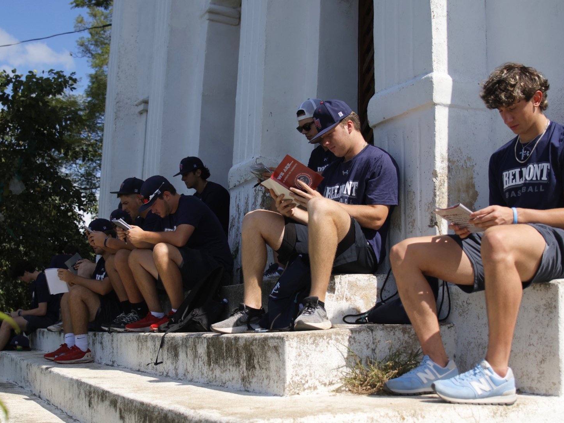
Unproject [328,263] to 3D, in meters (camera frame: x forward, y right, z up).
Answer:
(3.06, 0.24, -0.27)

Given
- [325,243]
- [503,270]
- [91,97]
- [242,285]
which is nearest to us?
[503,270]

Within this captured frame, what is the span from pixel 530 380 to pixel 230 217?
11.4ft

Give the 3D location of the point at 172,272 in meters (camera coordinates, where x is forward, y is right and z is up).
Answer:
(4.47, -0.83, -0.46)

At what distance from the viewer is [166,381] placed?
353 centimetres

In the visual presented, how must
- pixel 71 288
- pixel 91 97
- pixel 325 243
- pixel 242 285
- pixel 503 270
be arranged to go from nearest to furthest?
pixel 503 270, pixel 325 243, pixel 242 285, pixel 71 288, pixel 91 97

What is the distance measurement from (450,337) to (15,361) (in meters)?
4.79

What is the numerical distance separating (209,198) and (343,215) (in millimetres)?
2979

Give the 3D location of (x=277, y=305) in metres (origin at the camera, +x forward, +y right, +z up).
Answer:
(3.32, -0.02, -0.53)

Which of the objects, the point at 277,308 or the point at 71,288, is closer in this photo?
the point at 277,308

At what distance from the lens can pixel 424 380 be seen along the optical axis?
2.57 meters

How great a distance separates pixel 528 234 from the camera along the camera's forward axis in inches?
99.2

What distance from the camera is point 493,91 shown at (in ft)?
9.11

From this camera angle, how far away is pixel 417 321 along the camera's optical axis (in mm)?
2718

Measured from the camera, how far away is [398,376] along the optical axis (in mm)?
2738

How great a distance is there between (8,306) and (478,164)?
11.2 m

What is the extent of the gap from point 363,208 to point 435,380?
1.18m

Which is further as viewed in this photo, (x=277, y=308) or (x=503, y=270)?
(x=277, y=308)

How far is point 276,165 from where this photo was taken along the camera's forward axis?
5396 mm

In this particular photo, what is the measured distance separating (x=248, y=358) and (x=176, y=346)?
959 millimetres

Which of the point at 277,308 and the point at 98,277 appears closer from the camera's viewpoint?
the point at 277,308

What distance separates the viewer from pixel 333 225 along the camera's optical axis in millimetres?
3097

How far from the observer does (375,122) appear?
154 inches
